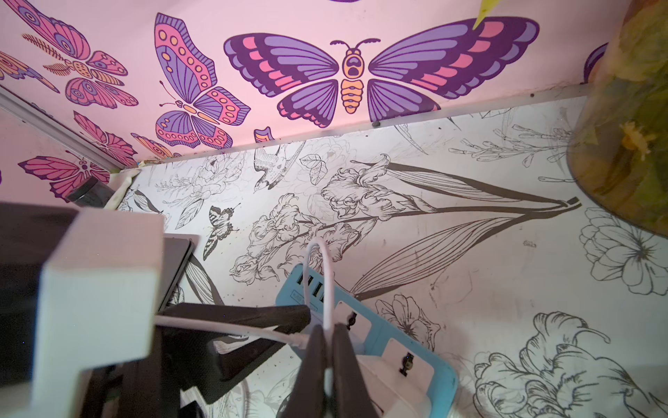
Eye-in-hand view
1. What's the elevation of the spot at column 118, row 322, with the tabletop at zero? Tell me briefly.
It's 200mm up.
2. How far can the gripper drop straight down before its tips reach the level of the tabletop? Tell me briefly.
The tips are 137mm up.
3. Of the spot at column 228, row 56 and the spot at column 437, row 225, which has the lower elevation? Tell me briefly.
It's the spot at column 437, row 225.
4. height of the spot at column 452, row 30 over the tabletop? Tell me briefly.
Its height is 76mm.
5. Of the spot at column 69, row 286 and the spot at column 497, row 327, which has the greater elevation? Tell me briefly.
The spot at column 69, row 286 is higher.
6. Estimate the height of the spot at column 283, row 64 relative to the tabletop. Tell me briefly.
It's 100mm up.
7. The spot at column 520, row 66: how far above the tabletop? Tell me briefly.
It's 18mm up.
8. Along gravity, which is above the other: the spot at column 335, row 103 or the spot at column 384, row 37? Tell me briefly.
It's the spot at column 384, row 37.
